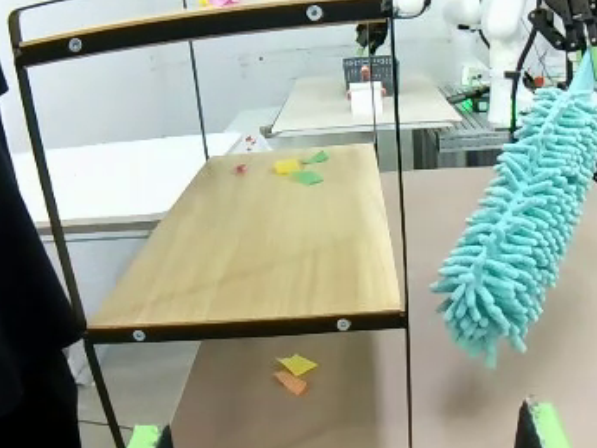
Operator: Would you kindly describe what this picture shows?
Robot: A wooden shelf in a black metal frame stands on a table with small colourful scraps on and beneath it, while a teal duster hangs at the right and white tables and robotic equipment appear in the background.
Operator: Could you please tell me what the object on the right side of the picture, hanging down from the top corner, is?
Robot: It is a fluffy teal duster with thick, finger-like microfibre strands.
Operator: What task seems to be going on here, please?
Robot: Dusting scraps off a shelf
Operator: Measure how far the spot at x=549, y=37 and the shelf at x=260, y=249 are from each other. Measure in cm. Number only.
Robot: 43.0
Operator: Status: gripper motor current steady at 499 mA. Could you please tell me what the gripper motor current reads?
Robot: 499 mA
